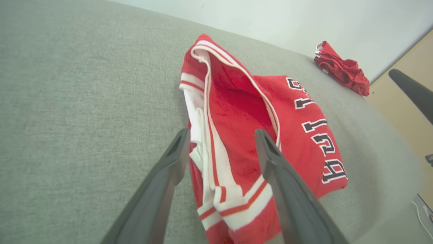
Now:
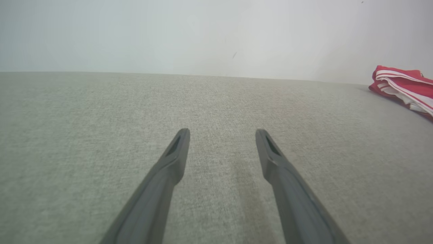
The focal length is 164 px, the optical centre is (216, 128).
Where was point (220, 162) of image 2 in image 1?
[157, 51]
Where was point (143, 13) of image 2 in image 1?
out of view
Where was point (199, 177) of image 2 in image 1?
[143, 53]
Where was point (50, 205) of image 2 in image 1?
[65, 45]
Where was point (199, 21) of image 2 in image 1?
out of view
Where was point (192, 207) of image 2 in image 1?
[136, 60]
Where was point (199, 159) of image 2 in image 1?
[145, 47]
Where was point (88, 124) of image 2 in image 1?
[80, 19]
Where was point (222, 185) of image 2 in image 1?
[154, 58]
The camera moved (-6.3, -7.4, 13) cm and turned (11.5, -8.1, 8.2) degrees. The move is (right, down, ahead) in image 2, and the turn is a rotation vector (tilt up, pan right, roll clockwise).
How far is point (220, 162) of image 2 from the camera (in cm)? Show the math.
Same point in image 1: (157, 51)
Lens distortion: small
With the camera's turn undone = (157, 51) rotated by (-11.5, 8.1, -8.2) degrees = (178, 97)
Shift in y = 97 − 162 = -65 px
Pixels from centre = 97 − 128 = -31 px
Depth = (focal length × move down − pixels from centre × move ahead) / shift = (164 × (-7.4) − (-31) × 13) / (-65) = (-1213.6 − (-403)) / (-65) = -810.6 / (-65) = 12.5 cm
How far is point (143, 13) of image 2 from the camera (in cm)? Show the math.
Same point in image 1: out of view, so can't triangulate
Depth by eye ≈ 36.2 cm
